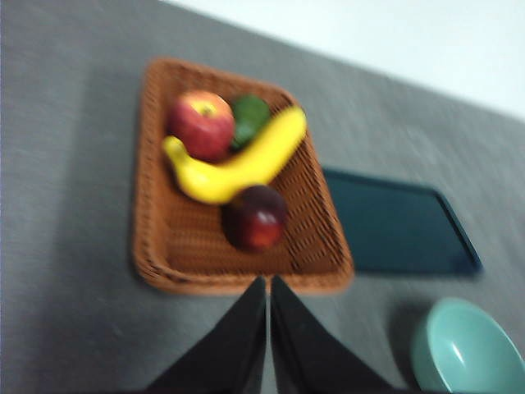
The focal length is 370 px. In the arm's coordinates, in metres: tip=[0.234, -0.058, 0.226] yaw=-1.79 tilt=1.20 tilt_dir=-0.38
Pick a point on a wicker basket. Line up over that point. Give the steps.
Wicker basket: pixel (156, 246)
Going straight down, the gripper lands: below the picture
Offset right in the picture ~ -0.036 m
Offset up in the picture ~ 0.115 m
Picture right, in the arm's axes = (cos(yaw), sin(yaw)) = (cos(-1.79), sin(-1.79)) = (-0.217, -0.976)
Picture up, in the arm's axes = (-sin(yaw), cos(yaw)) = (0.976, -0.217)
Move = offset right * picture right + offset up * picture up = -0.036 * (-0.217, -0.976) + 0.115 * (0.976, -0.217) = (0.120, 0.010) m
Target = tip + move = (0.234, -0.058) + (0.120, 0.010) = (0.354, -0.048) m
Distance to move = sqrt(0.120**2 + 0.010**2) = 0.120 m
Lined up to begin with (within 0.02 m)? 0.120 >= 0.02, so no
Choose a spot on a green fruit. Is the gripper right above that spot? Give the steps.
Green fruit: pixel (249, 118)
Going straight down, the gripper lands: below the picture
Offset right in the picture ~ 0.025 m
Offset up in the picture ~ 0.301 m
Picture right, in the arm's axes = (cos(yaw), sin(yaw)) = (cos(-1.79), sin(-1.79)) = (-0.217, -0.976)
Picture up, in the arm's axes = (-sin(yaw), cos(yaw)) = (0.976, -0.217)
Move = offset right * picture right + offset up * picture up = 0.025 * (-0.217, -0.976) + 0.301 * (0.976, -0.217) = (0.288, -0.090) m
Target = tip + move = (0.234, -0.058) + (0.288, -0.090) = (0.522, -0.148) m
Distance to move = sqrt(0.288**2 + (-0.090)**2) = 0.302 m
Lined up (within 0.02 m)? 0.302 >= 0.02, so no
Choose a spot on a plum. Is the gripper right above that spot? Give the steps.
Plum: pixel (255, 217)
Going straight down, the gripper lands: below the picture
Offset right in the picture ~ 0.040 m
Offset up in the picture ~ 0.162 m
Picture right, in the arm's axes = (cos(yaw), sin(yaw)) = (cos(-1.79), sin(-1.79)) = (-0.217, -0.976)
Picture up, in the arm's axes = (-sin(yaw), cos(yaw)) = (0.976, -0.217)
Move = offset right * picture right + offset up * picture up = 0.040 * (-0.217, -0.976) + 0.162 * (0.976, -0.217) = (0.149, -0.074) m
Target = tip + move = (0.234, -0.058) + (0.149, -0.074) = (0.383, -0.132) m
Distance to move = sqrt(0.149**2 + (-0.074)**2) = 0.166 m
Lined up (within 0.02 m)? 0.166 >= 0.02, so no
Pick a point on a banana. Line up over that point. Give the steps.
Banana: pixel (239, 160)
Going straight down, the gripper lands: below the picture
Offset right in the picture ~ 0.022 m
Offset up in the picture ~ 0.243 m
Picture right, in the arm's axes = (cos(yaw), sin(yaw)) = (cos(-1.79), sin(-1.79)) = (-0.217, -0.976)
Picture up, in the arm's axes = (-sin(yaw), cos(yaw)) = (0.976, -0.217)
Move = offset right * picture right + offset up * picture up = 0.022 * (-0.217, -0.976) + 0.243 * (0.976, -0.217) = (0.232, -0.074) m
Target = tip + move = (0.234, -0.058) + (0.232, -0.074) = (0.466, -0.132) m
Distance to move = sqrt(0.232**2 + (-0.074)**2) = 0.244 m
Lined up to begin with (within 0.02 m)? 0.244 >= 0.02, so no
